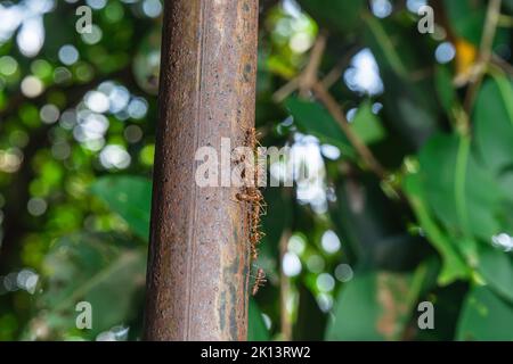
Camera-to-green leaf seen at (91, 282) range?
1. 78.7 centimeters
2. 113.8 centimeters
1
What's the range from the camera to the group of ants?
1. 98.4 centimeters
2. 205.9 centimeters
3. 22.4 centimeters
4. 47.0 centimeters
4
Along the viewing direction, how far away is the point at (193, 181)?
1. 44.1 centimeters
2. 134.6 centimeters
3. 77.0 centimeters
1
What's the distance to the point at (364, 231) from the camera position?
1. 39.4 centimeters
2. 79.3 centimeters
2
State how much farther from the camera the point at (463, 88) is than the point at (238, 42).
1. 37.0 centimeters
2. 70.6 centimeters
1
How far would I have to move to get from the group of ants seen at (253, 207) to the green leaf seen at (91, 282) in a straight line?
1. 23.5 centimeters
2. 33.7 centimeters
2
